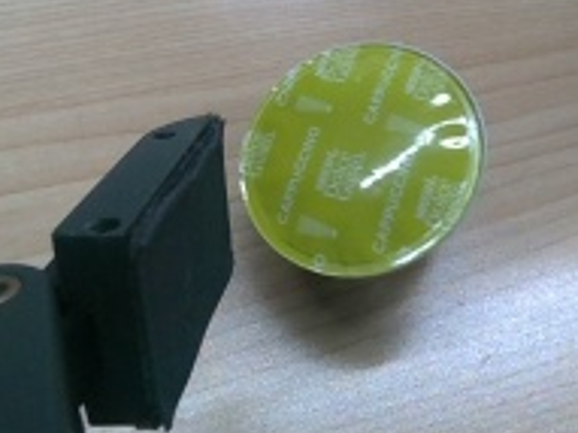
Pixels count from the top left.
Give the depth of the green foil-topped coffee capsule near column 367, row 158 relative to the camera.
~5.2 inches
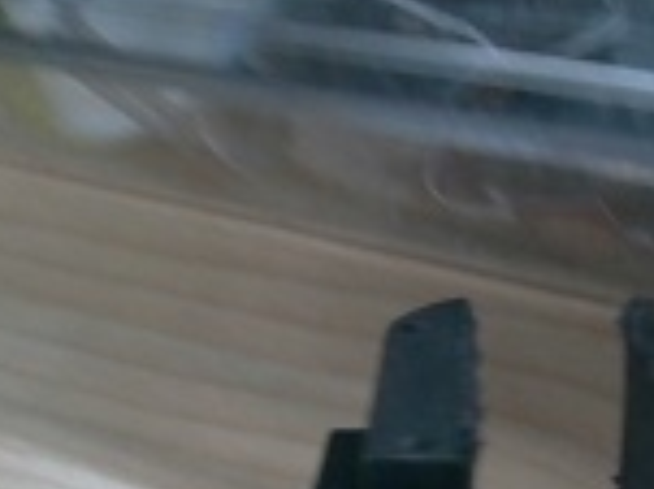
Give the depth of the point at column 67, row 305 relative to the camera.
~8.8 inches
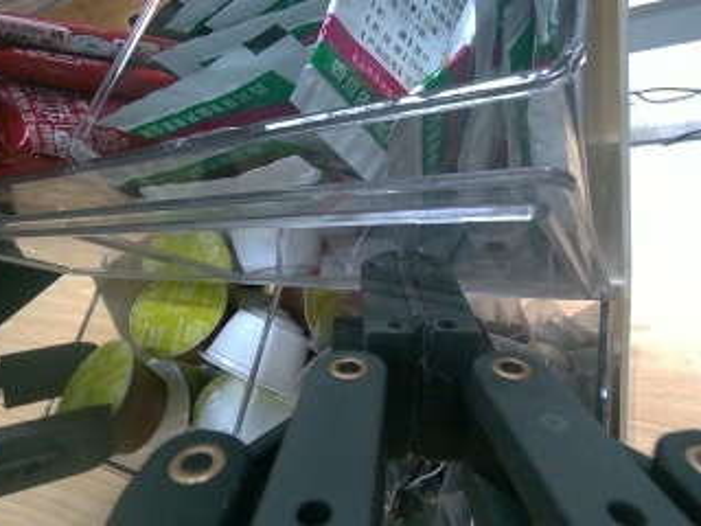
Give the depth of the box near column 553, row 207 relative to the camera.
~2.6 inches
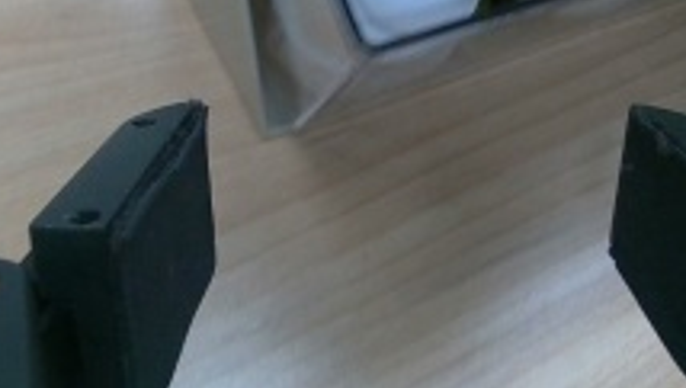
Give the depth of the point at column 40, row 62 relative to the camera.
~9.1 inches
